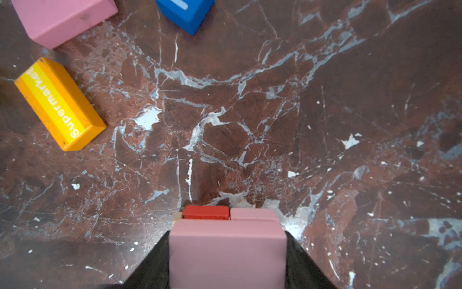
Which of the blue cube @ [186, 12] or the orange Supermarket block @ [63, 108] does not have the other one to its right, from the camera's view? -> the blue cube
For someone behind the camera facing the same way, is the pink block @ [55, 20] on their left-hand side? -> yes
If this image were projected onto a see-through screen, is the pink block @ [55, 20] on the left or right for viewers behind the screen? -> right
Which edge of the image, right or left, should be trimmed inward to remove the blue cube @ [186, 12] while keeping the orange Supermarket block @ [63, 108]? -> right
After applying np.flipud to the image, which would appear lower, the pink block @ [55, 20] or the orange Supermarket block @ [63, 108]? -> the pink block
